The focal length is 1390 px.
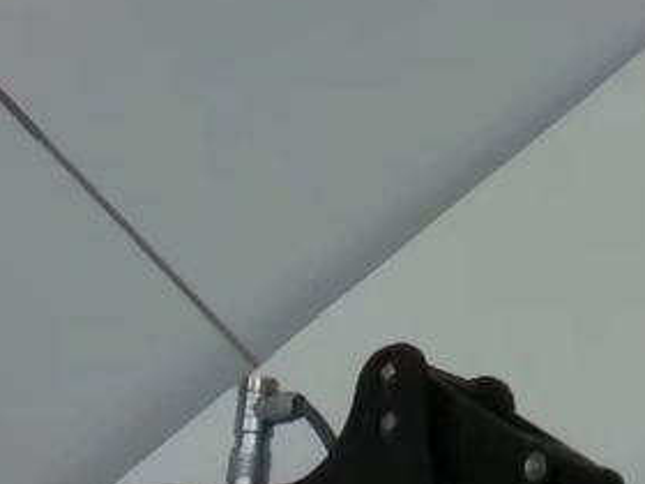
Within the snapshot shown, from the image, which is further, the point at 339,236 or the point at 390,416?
the point at 339,236

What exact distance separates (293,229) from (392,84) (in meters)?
0.09

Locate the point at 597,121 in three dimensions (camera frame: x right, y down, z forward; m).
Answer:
(0.143, -0.063, 0.722)

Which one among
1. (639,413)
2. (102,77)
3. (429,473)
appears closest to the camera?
(429,473)

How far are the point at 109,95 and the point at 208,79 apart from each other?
4.9cm

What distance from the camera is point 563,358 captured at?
23.73 inches

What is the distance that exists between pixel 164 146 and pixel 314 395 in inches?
5.67

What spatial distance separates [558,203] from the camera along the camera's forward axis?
2.251 feet

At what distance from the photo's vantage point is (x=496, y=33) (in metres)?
0.72

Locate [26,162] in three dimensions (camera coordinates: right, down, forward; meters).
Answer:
(-0.142, -0.038, 0.674)

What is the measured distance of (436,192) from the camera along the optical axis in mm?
748

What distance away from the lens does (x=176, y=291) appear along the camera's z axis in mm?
727

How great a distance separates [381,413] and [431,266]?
0.50 meters

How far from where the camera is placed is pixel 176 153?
69.5 centimetres

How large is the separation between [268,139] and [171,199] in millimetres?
57

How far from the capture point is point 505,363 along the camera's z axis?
24.51 inches

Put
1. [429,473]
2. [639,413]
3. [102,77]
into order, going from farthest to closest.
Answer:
1. [102,77]
2. [639,413]
3. [429,473]

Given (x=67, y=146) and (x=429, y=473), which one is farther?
(x=67, y=146)

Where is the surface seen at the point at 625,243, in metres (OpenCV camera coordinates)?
(0.138, 0.001, 0.633)

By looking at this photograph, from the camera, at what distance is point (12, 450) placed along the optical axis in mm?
736

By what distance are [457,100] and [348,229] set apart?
89 mm

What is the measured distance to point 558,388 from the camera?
1.938ft

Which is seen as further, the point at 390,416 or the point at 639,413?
the point at 639,413
